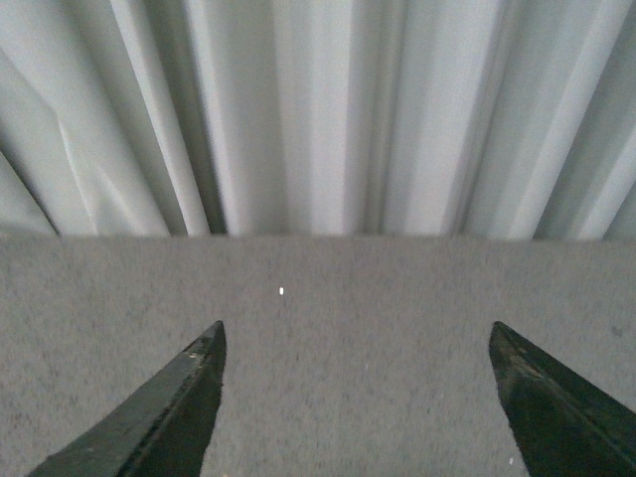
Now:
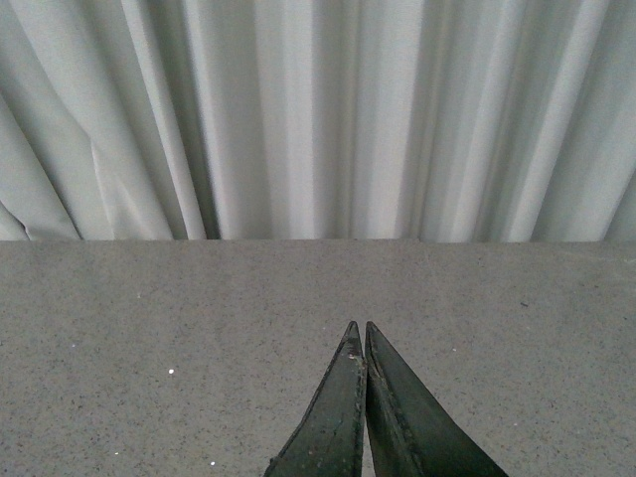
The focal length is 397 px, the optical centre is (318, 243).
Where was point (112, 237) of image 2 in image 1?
[95, 231]
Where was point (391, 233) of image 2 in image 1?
[436, 229]
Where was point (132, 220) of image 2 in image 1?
[118, 212]
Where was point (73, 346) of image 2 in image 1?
[42, 394]
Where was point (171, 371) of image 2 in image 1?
hidden
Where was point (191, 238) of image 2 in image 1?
[191, 234]
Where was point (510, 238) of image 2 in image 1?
[577, 240]
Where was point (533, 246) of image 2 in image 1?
[611, 248]
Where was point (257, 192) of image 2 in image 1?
[272, 178]
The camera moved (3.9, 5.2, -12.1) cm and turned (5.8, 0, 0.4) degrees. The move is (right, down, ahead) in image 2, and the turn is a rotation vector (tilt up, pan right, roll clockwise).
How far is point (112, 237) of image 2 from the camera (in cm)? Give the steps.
Match in image 1: (95, 231)
Lens distortion: small
Without the rotation = (95, 231) rotated by (-5.8, 0, -0.4) degrees = (95, 273)
Parallax in y = 273 - 237 = 36 px
Pixels from centre = 273 - 243 = 30 px
Depth = (focal length * move down - pixels from centre * move ahead) / parallax = (397 * 5.2 - 30 * (-12.1)) / 36 = (2064.4 - (-363)) / 36 = 2427.4 / 36 = 67.4 cm
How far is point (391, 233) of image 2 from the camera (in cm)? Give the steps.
Match in image 1: (436, 229)
Lens distortion: small
Without the rotation = (436, 229) rotated by (-5.8, 0, -0.4) degrees = (436, 268)
Parallax in x = 436 - 391 = 45 px
Pixels from centre = 436 - 318 = 118 px
Depth = (focal length * move right - pixels from centre * move ahead) / parallax = (397 * 3.9 - 118 * (-12.1)) / 45 = (1548.3 - (-1427.8)) / 45 = 2976.1 / 45 = 66.1 cm
